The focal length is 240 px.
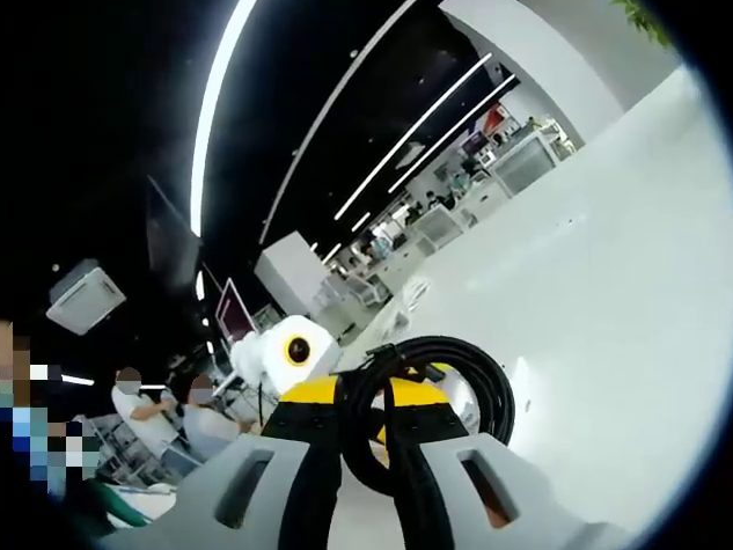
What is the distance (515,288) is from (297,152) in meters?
3.42

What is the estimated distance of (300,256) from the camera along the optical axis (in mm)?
5089

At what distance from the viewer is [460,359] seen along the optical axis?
113 millimetres

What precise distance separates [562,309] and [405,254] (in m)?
2.79

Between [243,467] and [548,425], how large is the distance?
21.2 cm

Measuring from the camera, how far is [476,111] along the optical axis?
3.98 m

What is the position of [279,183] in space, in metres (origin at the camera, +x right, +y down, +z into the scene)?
(-1.342, -1.415, 3.449)

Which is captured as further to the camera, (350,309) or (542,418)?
(350,309)

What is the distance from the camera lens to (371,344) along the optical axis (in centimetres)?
66.8

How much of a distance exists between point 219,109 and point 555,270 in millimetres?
2784

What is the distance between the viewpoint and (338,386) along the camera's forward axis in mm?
100

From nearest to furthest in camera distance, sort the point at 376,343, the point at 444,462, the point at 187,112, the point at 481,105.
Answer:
the point at 444,462
the point at 376,343
the point at 187,112
the point at 481,105

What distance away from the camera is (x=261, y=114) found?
6.917ft

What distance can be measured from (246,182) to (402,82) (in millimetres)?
2724

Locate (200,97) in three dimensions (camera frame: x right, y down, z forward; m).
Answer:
(-1.479, -1.584, 1.372)

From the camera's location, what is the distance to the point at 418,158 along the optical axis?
15.541 ft

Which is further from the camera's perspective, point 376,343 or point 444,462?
point 376,343

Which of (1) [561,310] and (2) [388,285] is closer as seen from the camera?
(1) [561,310]

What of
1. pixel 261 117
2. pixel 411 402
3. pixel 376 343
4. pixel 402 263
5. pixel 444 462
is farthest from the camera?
pixel 402 263

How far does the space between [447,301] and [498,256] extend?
16.4 cm

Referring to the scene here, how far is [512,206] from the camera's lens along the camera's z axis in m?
0.78

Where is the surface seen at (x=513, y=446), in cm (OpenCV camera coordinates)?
(12.2, 14.3, 13.9)

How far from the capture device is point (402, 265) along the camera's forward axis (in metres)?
3.07
